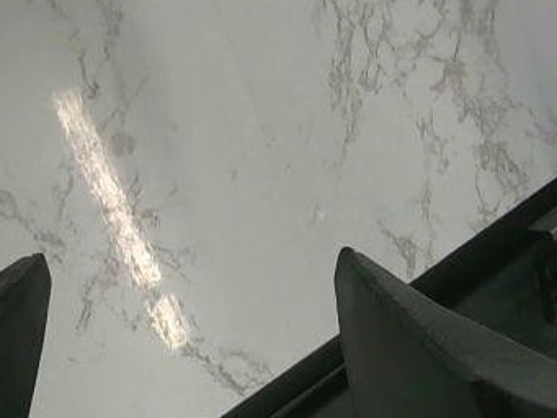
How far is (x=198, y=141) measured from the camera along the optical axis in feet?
1.111

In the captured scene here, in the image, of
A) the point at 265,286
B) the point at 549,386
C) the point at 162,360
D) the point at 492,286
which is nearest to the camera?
the point at 549,386

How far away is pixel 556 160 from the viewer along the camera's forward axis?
0.510 meters

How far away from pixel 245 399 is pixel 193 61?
0.198 metres

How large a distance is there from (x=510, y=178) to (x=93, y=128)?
0.312 metres

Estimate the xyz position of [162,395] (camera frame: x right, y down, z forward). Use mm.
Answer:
(-64, 102, 348)

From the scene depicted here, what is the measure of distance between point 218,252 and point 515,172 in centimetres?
24.7

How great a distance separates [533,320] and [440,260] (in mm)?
114

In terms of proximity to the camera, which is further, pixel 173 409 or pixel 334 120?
pixel 334 120

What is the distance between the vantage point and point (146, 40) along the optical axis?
1.032 feet

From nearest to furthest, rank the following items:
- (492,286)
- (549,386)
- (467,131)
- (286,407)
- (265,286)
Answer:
1. (549,386)
2. (265,286)
3. (286,407)
4. (467,131)
5. (492,286)

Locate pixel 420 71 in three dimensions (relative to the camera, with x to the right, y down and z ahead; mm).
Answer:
(90, -89, 421)

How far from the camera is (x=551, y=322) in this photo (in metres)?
0.525

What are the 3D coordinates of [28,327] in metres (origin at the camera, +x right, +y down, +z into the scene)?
(-0.052, 0.025, 0.127)

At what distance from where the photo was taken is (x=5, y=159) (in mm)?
284

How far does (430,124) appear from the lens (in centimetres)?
43.2

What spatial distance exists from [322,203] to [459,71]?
13.9 cm

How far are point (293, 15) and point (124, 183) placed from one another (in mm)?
136

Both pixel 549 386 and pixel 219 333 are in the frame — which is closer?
pixel 549 386

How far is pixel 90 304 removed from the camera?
1.041 feet

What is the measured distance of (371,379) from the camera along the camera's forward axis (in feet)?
0.404

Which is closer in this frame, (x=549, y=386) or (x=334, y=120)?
(x=549, y=386)

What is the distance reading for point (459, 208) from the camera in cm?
45.8
